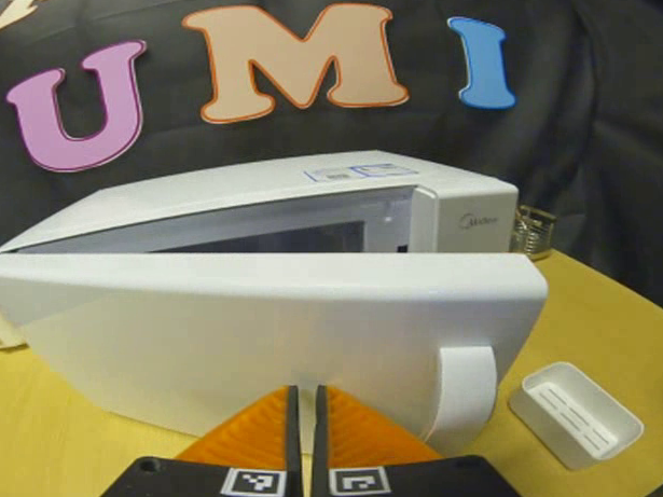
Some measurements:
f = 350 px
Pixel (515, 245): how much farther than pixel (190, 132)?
Around 9.2 centimeters
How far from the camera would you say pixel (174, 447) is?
Around 24.2 centimeters
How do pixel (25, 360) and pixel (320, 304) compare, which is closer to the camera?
Pixel (320, 304)
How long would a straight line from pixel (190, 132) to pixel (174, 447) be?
Around 50.4 centimeters
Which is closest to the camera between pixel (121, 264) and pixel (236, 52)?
Pixel (121, 264)
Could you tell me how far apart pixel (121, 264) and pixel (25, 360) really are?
Around 46.9 centimeters
